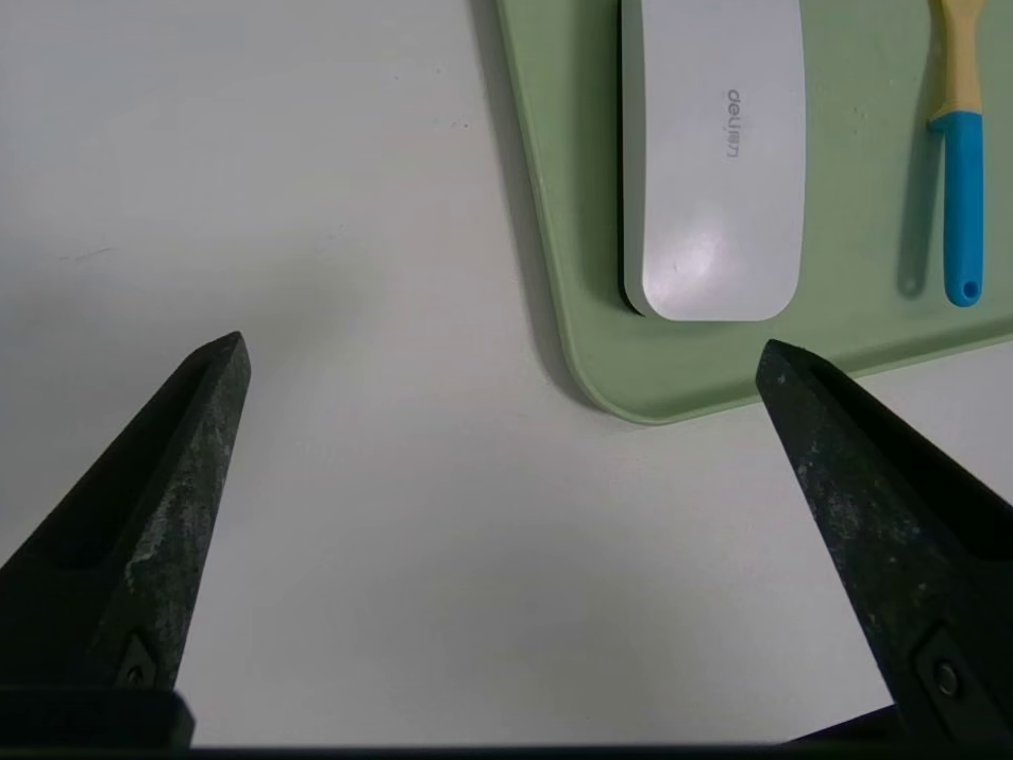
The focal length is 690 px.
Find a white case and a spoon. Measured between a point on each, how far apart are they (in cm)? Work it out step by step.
White case: at (709, 154), depth ≈ 22.4 cm
Spoon: at (962, 186), depth ≈ 26.2 cm
Difference in the image plane ≈ 11.3 cm
Depth difference = 26.2 − 22.4 = 3.8 cm
Total distance = √(difference in the image plane² + depth difference²) = √(11.3² + 3.8²) = 11.9 cm
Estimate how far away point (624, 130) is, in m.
0.236
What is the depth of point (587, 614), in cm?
25.5
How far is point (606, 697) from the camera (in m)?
0.257
